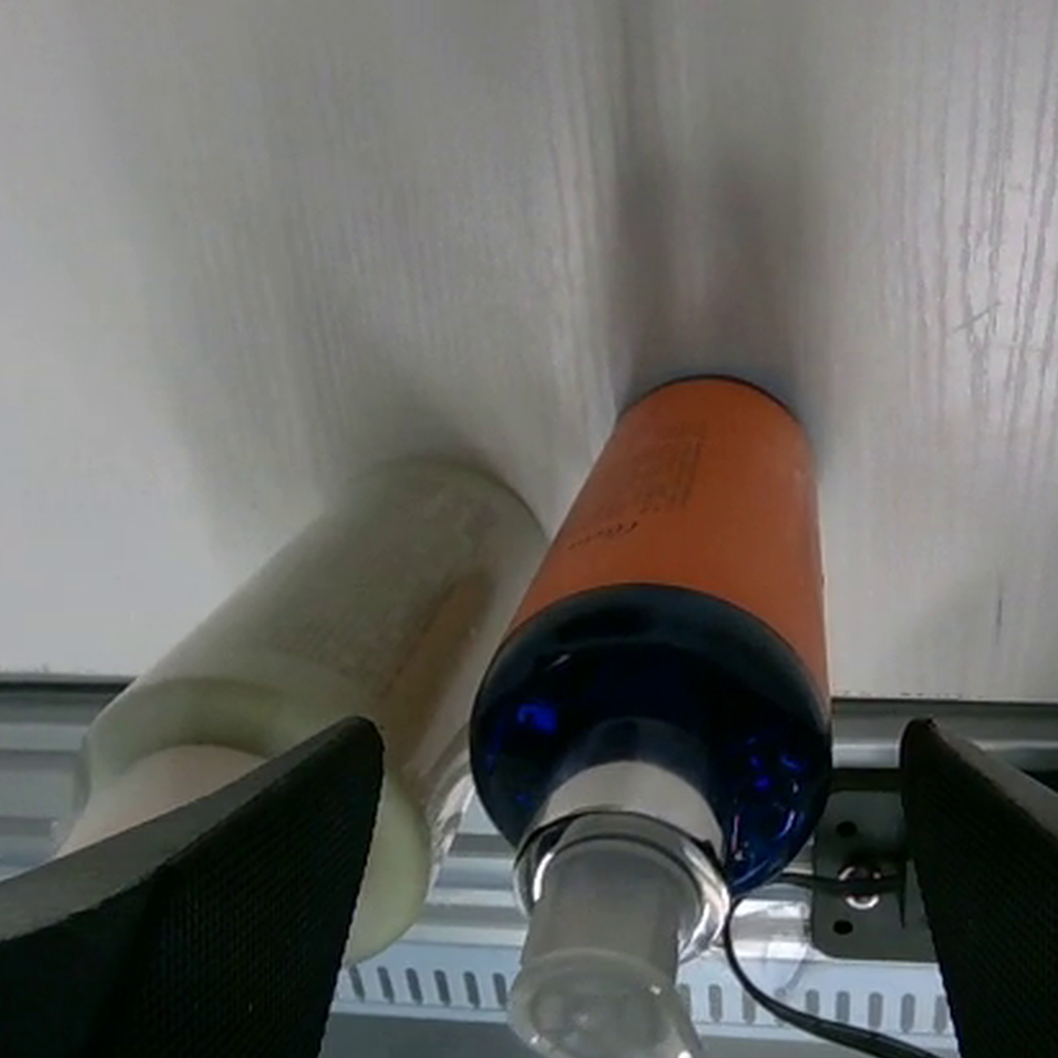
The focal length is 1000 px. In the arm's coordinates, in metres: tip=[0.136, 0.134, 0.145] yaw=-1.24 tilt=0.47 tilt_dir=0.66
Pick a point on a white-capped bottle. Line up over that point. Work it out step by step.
White-capped bottle: pixel (332, 663)
Spot straight below the gripper: (637, 732)
Error right in the picture: about -0.060 m
Error up in the picture: about -0.007 m, ignoring height (the point only appears above the landing spot because of the viewpoint)
Picture right, in the arm's axes = (cos(yaw), sin(yaw)) = (cos(-1.24), sin(-1.24)) = (0.325, -0.946)
Picture up, in the arm's axes = (-sin(yaw), cos(yaw)) = (0.946, 0.325)
Move = error right * picture right + error up * picture up = -0.060 * (0.325, -0.946) + (-0.007) * (0.946, 0.325) = (-0.026, 0.054) m
New position = tip + move = (0.136, 0.134) + (-0.026, 0.054) = (0.110, 0.188) m
Distance to move = sqrt((-0.026)^2 + 0.054^2) = 0.060 m
Lined up before the move (within 0.02 m)? 0.060 >= 0.02, so no
